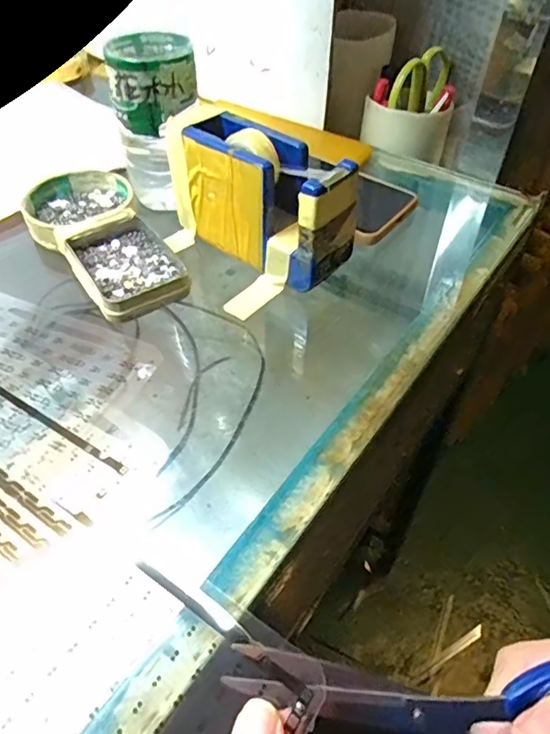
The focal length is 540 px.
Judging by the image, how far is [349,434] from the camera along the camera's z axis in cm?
28.8

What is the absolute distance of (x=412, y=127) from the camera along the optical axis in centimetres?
47.7

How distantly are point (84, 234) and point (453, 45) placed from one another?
0.365 m

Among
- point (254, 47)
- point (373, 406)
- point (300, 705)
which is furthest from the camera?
point (254, 47)

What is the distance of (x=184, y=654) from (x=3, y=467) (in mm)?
129

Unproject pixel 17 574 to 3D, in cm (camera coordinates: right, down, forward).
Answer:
(-11.1, 8.9, 23.1)

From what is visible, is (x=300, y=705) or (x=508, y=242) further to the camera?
(x=508, y=242)

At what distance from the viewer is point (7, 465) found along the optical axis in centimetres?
26.7

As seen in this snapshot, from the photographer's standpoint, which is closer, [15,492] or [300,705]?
[300,705]

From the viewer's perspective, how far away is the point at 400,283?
60.9 centimetres

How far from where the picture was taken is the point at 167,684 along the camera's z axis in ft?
0.681

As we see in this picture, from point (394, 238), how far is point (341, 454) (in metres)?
0.362

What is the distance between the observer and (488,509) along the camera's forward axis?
987 millimetres

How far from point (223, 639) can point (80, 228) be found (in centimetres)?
28.6

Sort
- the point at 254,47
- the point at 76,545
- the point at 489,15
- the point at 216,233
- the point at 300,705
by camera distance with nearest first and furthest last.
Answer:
the point at 300,705 < the point at 76,545 < the point at 216,233 < the point at 489,15 < the point at 254,47

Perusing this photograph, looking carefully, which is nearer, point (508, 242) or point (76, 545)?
point (76, 545)

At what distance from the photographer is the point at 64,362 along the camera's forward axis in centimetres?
31.5

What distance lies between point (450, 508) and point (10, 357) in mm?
840

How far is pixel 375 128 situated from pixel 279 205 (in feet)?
0.674

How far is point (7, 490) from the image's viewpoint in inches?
10.12

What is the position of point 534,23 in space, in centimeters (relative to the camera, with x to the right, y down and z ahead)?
(17.9, -23.8, 37.1)

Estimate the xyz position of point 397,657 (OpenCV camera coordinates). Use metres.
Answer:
(0.197, 0.467, 0.863)

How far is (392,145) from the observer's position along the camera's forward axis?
49.6cm
